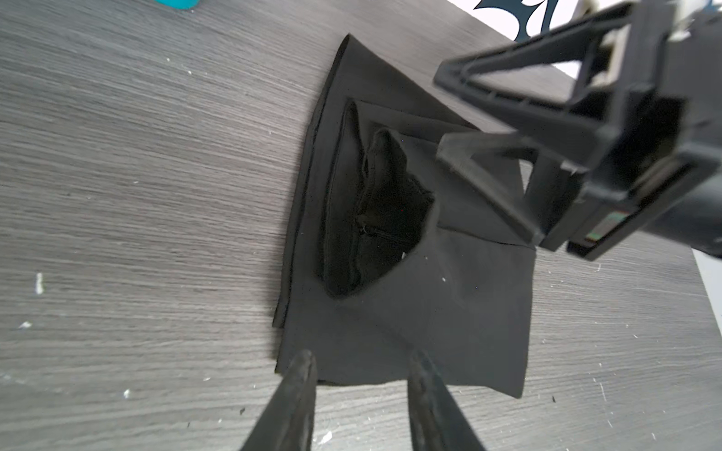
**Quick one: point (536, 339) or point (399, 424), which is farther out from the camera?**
point (536, 339)

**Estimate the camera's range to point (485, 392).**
272 millimeters

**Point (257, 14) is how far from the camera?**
246 millimeters

